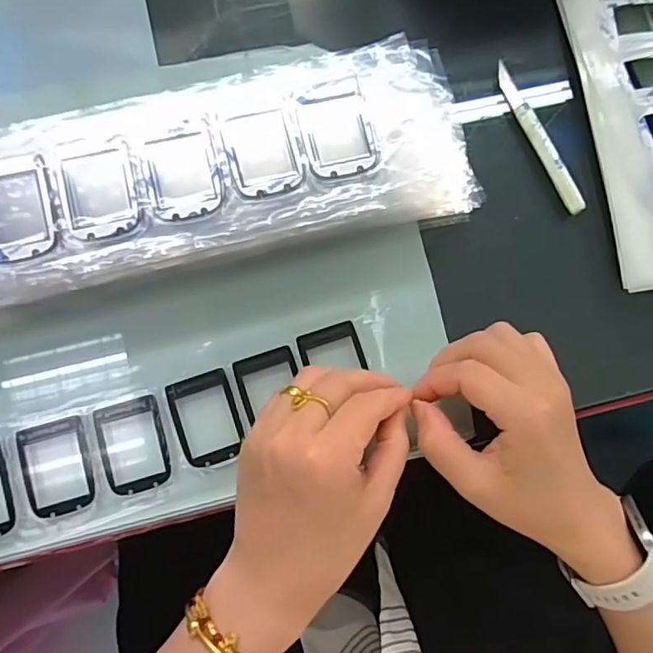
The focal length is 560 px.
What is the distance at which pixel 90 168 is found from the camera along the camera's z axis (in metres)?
0.291

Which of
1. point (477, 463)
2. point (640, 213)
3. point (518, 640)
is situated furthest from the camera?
point (518, 640)

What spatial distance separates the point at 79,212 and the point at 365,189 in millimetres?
143

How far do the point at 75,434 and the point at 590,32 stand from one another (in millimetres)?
401

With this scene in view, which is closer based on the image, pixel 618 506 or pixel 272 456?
pixel 272 456

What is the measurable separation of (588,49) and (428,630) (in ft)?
1.418

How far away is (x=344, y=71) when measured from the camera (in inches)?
11.69

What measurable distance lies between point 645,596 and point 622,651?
2.77 inches

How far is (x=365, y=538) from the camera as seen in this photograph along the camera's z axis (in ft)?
0.892

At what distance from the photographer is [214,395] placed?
1.092 feet

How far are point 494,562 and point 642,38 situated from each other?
1.319ft

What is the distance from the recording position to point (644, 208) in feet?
1.083

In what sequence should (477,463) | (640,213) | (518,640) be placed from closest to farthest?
(477,463) < (640,213) < (518,640)

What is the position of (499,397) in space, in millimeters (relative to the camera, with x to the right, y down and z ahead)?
(87, 35, 273)

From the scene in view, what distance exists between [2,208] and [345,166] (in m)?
0.169

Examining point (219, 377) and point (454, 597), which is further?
point (454, 597)

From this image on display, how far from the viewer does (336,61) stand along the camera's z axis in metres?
0.301

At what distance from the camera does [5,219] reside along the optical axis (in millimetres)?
287

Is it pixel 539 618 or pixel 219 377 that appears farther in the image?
pixel 539 618

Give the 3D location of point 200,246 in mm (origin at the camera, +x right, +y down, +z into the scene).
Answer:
(-62, -41, 290)

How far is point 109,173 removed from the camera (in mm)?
291

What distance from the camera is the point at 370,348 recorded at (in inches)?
13.10

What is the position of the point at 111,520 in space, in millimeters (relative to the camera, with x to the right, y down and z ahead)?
(-117, 108, 323)
